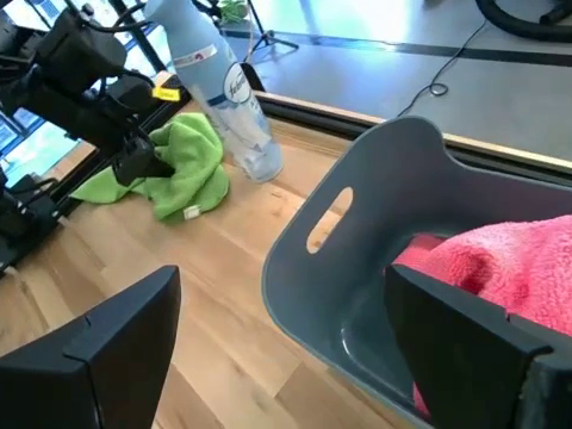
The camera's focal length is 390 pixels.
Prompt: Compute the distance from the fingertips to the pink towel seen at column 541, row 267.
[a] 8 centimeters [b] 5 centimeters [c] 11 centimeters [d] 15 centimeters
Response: d

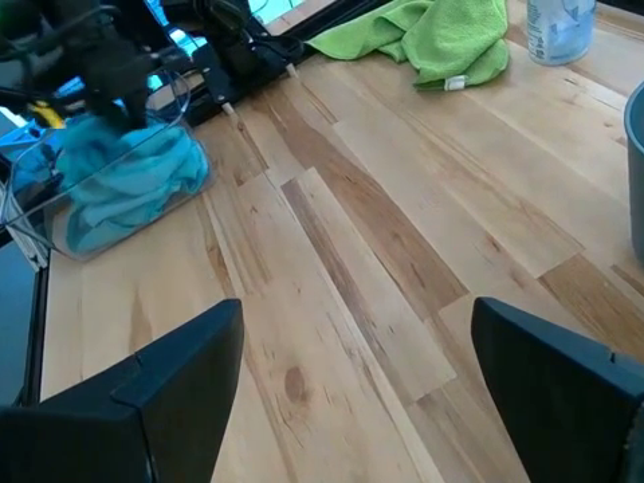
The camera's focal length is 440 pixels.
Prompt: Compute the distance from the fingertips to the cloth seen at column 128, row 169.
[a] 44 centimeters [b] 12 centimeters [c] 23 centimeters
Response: a

